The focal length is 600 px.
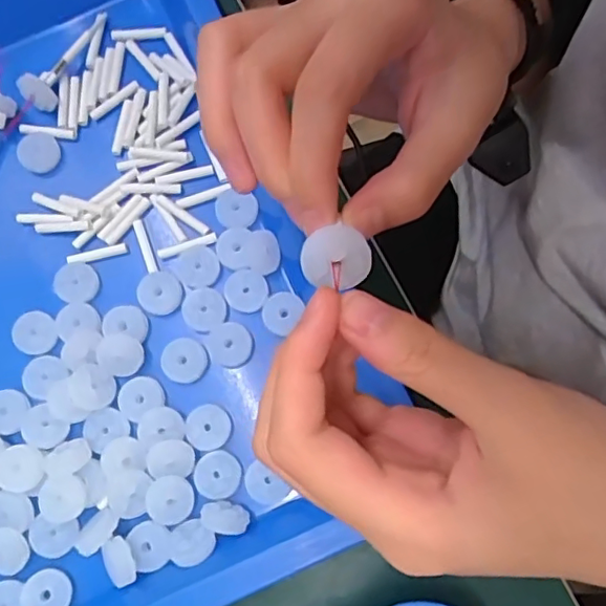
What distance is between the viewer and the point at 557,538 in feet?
0.511

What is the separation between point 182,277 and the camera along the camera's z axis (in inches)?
11.64

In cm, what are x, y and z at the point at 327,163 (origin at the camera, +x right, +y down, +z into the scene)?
(0.7, -4.0, 17.2)

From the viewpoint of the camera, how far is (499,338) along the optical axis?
17.32 inches

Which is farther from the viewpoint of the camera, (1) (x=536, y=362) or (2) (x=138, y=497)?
(1) (x=536, y=362)

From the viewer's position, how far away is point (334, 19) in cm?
17.8

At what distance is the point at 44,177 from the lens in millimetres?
315

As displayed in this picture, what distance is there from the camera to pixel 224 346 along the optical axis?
288 mm

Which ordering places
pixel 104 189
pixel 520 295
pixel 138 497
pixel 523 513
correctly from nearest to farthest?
pixel 523 513 → pixel 138 497 → pixel 104 189 → pixel 520 295

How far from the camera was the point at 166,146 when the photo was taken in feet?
1.017

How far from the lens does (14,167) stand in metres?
0.316

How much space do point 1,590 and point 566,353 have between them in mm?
366

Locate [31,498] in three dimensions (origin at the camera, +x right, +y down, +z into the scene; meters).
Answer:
(-0.123, 0.089, 0.274)

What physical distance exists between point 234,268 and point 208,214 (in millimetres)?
33

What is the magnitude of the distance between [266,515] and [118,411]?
0.085 metres

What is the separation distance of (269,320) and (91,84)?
161 millimetres

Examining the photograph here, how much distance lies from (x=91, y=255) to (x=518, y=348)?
29.7 centimetres

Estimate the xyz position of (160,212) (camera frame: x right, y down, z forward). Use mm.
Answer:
(-72, -46, 305)

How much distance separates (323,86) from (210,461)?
0.179m

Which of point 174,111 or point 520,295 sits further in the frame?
point 520,295

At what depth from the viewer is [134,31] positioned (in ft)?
1.073

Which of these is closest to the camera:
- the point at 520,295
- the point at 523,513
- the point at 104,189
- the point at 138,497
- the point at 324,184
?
the point at 523,513

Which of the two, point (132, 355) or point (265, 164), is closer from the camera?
point (265, 164)
